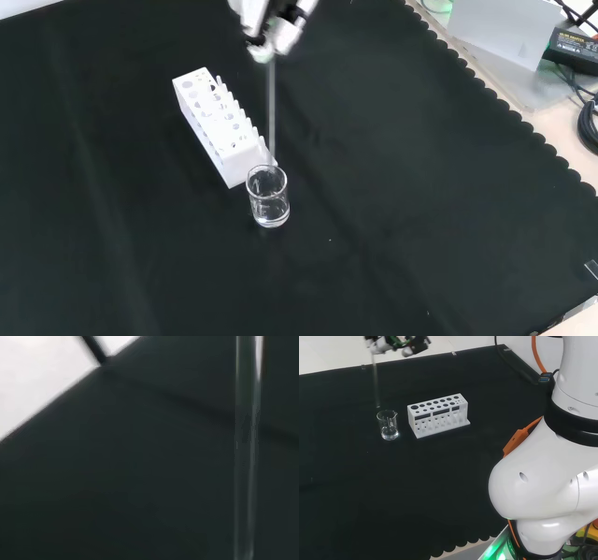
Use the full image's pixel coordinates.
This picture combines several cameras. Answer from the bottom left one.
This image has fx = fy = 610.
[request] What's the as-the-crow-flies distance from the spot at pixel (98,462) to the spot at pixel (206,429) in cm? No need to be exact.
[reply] 11 centimeters
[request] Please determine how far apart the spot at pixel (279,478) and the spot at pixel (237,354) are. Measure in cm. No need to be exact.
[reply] 19 centimeters
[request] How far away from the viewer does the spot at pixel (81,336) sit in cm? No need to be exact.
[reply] 72 centimeters
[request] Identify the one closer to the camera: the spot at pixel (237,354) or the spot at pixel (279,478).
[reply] the spot at pixel (279,478)
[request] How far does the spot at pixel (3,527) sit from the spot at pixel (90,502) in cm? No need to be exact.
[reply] 8 centimeters
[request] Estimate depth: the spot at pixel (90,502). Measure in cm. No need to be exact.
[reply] 55 centimeters
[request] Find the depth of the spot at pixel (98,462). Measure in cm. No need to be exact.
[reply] 59 centimeters
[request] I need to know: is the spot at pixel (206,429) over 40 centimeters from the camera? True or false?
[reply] true
